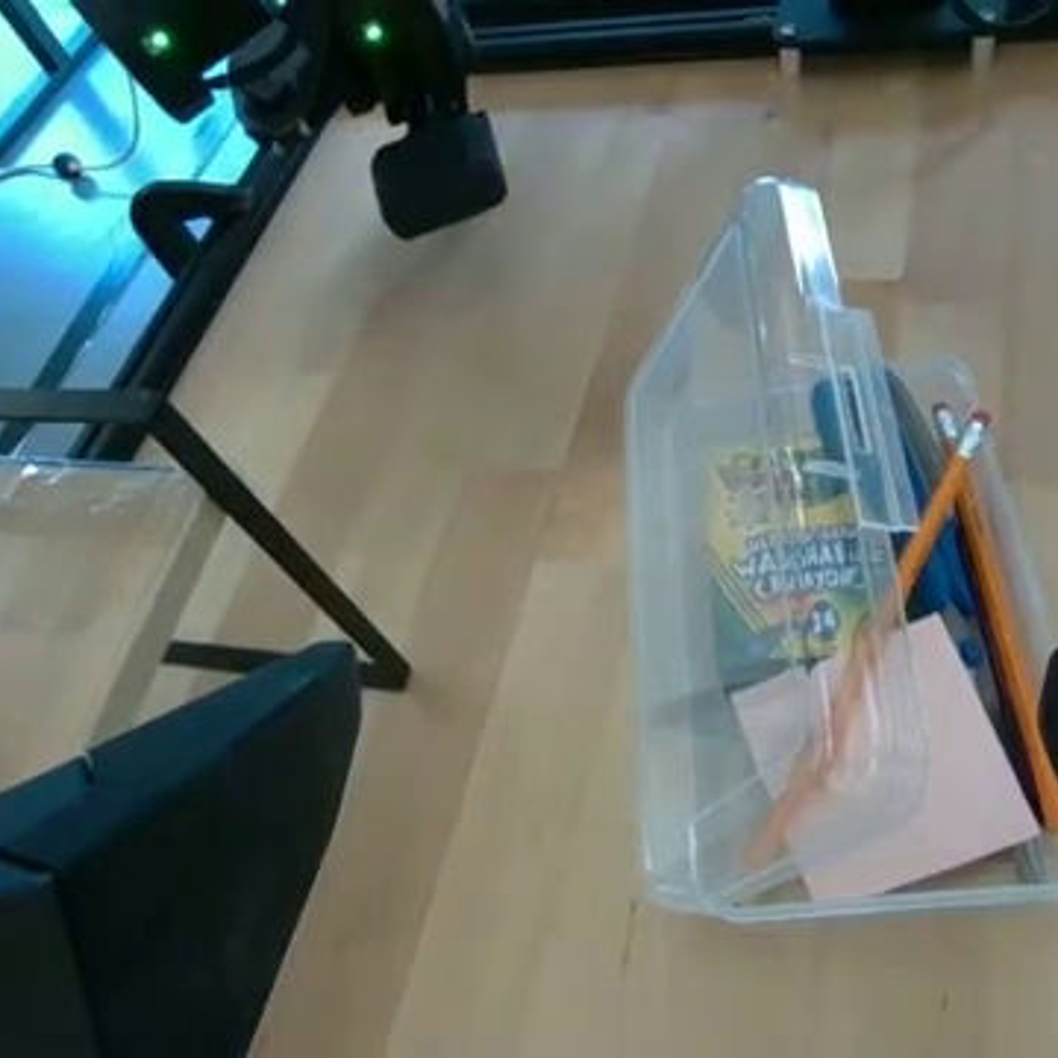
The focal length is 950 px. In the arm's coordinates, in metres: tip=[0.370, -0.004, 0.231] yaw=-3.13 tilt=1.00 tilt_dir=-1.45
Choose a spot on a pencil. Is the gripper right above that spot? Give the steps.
Pencil: pixel (997, 603)
Going straight down, the gripper lands at: (778, 1045)
Gap right in the image ≈ 0.097 m
Gap up in the image ≈ 0.142 m
Image right, in the arm's axes = (cos(yaw), sin(yaw)) = (cos(-3.13), sin(-3.13)) = (-1.000, -0.012)
Image up, in the arm's axes = (-sin(yaw), cos(yaw)) = (0.012, -1.000)
Move = gap right × image right + gap up × image up = 0.097 × (-1.000, -0.012) + 0.142 × (0.012, -1.000) = (-0.095, -0.143) m
Goal = tip + move = (0.370, -0.004) + (-0.095, -0.143) = (0.275, -0.147) m
Length of the move = √((-0.095)² + (-0.143)²) = 0.172 m
Lined up (within 0.02 m)? 0.172 ≥ 0.02, so no
